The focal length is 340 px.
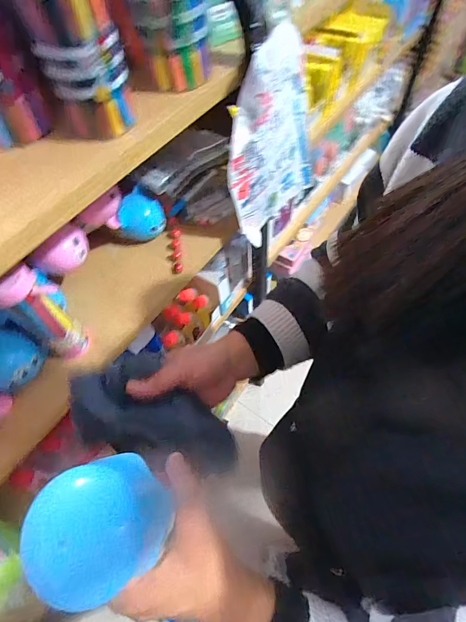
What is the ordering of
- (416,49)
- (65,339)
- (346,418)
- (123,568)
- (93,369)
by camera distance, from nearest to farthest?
(123,568) → (346,418) → (65,339) → (93,369) → (416,49)

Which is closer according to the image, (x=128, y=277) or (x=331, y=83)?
(x=128, y=277)

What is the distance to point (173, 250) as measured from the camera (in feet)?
1.985

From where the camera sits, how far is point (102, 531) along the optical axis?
0.647 feet

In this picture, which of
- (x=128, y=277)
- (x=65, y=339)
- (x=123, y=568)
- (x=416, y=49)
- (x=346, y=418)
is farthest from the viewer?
(x=416, y=49)

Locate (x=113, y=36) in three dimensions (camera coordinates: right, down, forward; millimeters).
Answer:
(-111, -254, 318)

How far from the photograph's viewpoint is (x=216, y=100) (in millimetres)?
439

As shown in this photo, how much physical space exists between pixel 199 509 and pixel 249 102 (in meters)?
0.467

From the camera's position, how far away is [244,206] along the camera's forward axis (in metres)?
0.558

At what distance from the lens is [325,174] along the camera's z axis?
989mm

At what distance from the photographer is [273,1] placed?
46.8cm

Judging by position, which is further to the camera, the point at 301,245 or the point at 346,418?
the point at 301,245

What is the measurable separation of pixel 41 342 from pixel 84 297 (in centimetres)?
11.7

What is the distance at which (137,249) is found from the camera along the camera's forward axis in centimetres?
61.5

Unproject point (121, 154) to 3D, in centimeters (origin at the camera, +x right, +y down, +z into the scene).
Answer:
(-12.0, -16.7, 36.7)

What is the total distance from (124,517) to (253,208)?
496 mm

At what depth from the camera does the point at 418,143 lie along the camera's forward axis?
25.3 centimetres

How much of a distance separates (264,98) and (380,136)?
942 millimetres

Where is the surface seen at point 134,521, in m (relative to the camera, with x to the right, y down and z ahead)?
(-0.060, 0.128, 0.208)

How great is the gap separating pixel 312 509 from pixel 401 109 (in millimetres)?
1290

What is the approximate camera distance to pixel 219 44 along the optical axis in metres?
0.458

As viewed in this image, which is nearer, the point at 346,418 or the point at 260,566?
the point at 260,566

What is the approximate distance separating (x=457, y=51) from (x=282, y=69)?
1652 millimetres
